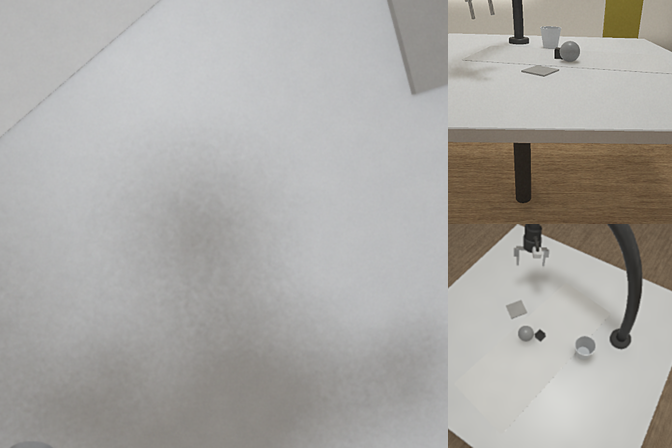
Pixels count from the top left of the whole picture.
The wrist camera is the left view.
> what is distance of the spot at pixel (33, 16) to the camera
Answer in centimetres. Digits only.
23
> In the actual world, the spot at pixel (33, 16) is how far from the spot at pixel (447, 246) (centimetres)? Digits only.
18
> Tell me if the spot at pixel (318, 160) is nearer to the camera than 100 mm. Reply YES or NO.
NO
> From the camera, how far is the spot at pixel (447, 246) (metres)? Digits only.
0.26
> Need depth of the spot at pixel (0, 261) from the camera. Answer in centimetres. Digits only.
24
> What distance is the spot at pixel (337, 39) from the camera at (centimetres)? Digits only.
24
